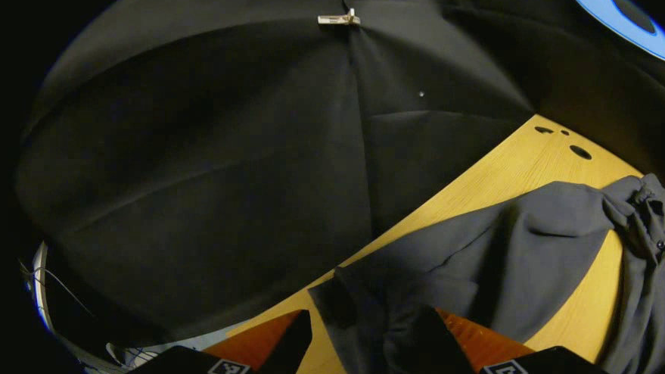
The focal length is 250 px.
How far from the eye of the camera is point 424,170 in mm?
641

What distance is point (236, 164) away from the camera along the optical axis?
1.629 ft

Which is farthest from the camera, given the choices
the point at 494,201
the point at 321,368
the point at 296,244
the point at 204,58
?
the point at 296,244

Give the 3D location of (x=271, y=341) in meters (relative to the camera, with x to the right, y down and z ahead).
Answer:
(-0.035, 0.087, 0.098)

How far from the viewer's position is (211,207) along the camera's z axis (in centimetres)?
51.3

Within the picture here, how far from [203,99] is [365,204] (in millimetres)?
531

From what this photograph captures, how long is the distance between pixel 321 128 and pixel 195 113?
28.4cm

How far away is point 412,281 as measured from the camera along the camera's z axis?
17.1cm

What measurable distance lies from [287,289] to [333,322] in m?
0.696

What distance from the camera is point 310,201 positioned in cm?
62.8

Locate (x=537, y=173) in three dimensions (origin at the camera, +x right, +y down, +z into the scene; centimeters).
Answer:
(31.8, -3.3, 28.0)

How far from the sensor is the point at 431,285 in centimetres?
16.2

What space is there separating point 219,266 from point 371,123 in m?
0.599

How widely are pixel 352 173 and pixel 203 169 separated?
376 millimetres

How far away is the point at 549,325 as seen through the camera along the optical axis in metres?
0.105

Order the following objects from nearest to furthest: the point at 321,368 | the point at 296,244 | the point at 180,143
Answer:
the point at 321,368
the point at 180,143
the point at 296,244

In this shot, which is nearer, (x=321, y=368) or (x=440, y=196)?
(x=321, y=368)

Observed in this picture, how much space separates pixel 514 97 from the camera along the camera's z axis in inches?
17.67

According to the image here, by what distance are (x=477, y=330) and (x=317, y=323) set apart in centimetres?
12.0

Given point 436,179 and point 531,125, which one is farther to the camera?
point 436,179

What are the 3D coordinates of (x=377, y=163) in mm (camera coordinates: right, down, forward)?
(120, -71, 639)

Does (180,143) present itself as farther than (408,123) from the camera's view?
No

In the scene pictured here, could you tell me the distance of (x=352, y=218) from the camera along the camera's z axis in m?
0.712
